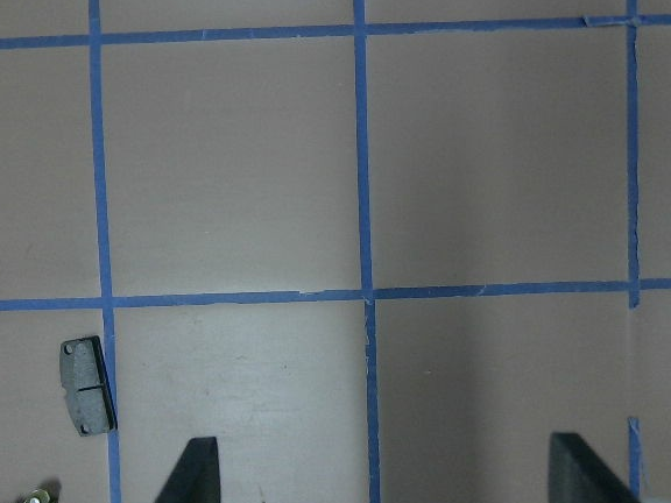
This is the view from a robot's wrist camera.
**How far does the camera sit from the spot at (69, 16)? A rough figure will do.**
0.49 m

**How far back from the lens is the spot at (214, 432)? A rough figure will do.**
0.50 m

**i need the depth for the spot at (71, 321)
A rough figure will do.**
0.50 m

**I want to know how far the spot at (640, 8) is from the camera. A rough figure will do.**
0.48 m

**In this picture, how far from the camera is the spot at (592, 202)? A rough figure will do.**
0.49 m

